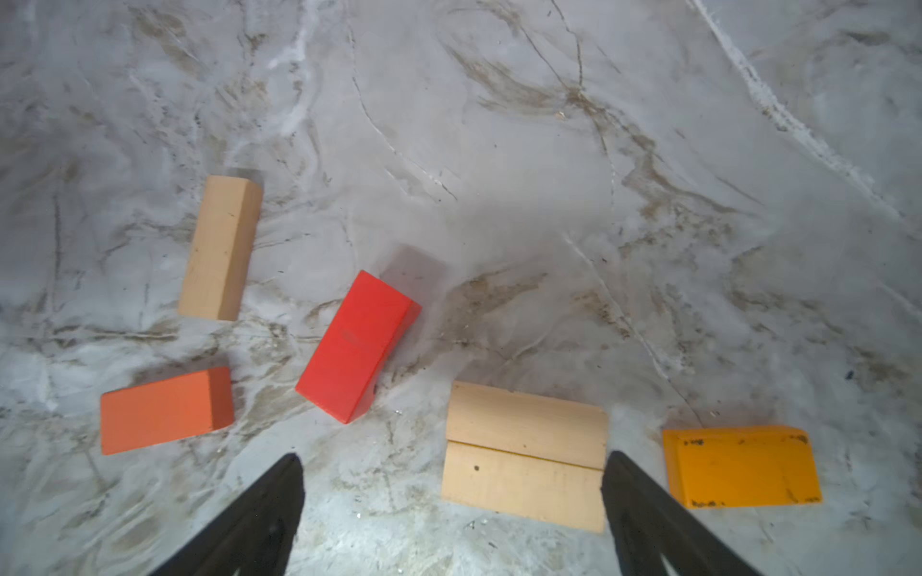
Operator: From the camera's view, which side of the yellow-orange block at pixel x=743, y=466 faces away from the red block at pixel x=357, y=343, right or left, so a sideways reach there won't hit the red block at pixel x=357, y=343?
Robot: right
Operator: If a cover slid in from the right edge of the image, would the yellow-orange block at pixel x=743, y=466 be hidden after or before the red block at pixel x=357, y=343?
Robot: before
